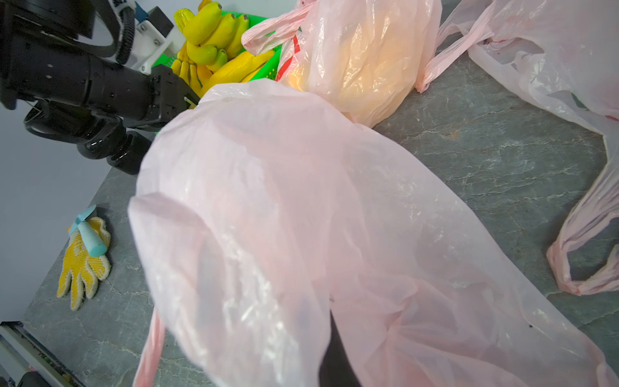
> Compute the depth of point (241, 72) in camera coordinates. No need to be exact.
Around 40 cm
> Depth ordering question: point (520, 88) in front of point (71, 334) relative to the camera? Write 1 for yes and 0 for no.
1
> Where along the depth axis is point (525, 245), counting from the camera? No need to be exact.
Around 20 cm
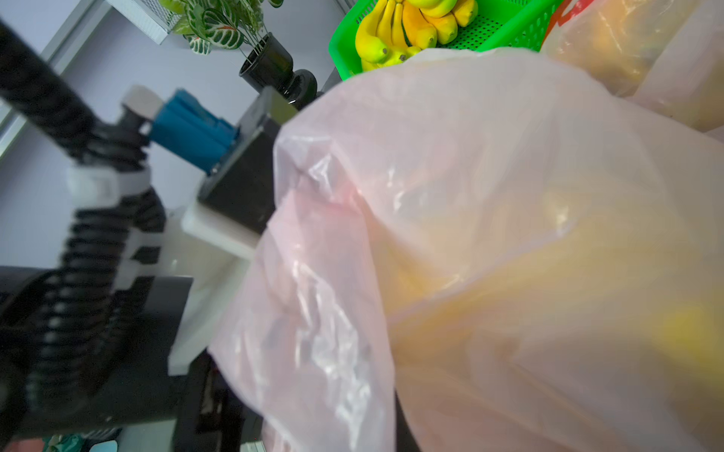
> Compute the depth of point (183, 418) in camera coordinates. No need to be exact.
Around 8 cm
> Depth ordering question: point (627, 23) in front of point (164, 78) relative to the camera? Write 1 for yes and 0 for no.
1
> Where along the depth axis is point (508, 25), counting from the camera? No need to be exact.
Around 22 cm
